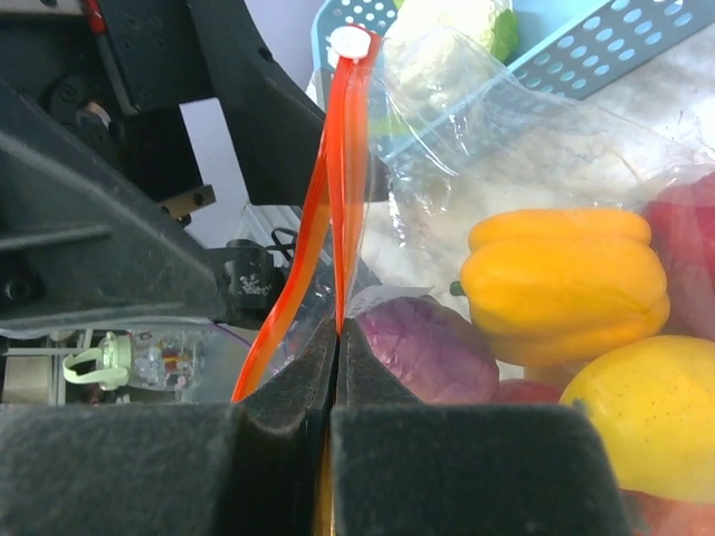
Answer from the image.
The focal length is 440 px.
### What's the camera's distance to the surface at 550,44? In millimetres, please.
I'd say 238 mm.

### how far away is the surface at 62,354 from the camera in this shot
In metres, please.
Around 2.244 m.

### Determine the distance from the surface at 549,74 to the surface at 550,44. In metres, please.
~0.031 m

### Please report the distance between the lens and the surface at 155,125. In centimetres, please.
Estimated at 18.3 cm.

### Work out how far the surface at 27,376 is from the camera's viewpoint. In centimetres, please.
It's 212.3 cm away.

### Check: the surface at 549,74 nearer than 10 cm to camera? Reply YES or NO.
NO

